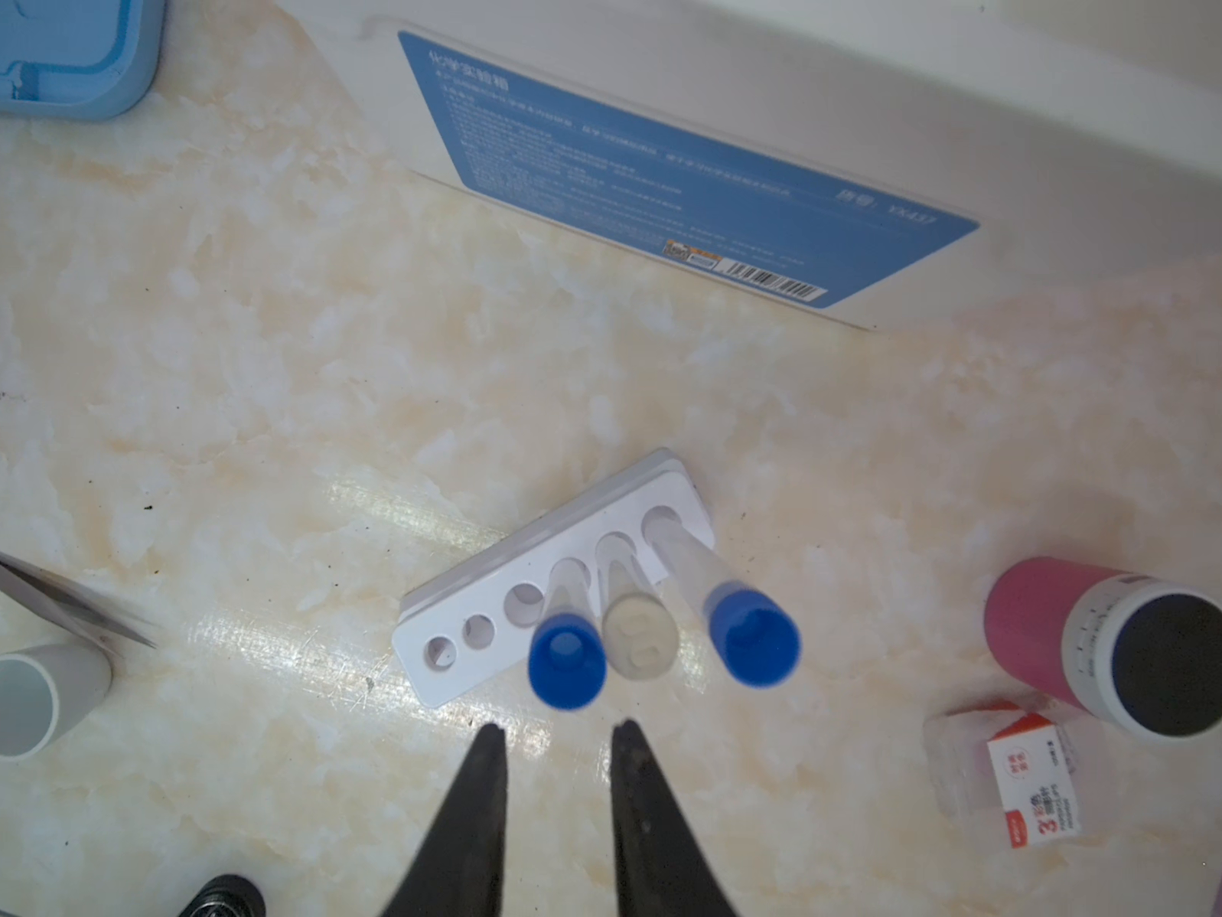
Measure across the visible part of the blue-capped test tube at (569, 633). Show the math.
Physical span ≈ 1.3 cm
Edge pixels: (532, 641), (596, 628)
Span in the image = √((596 - 532)² + (641 - 628)²) = 65 px
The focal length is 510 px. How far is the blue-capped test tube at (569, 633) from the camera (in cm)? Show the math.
Distance from the camera = focal length × physical span / span in the image = 510 × 1.3 / 65 = 10.2 cm
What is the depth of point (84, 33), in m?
0.262
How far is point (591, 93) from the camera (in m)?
0.146
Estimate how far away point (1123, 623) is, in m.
0.206
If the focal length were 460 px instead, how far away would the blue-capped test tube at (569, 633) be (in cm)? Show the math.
Distance from the camera = focal length × physical span / span in the image = 460 × 1.3 / 65 = 9.2 cm
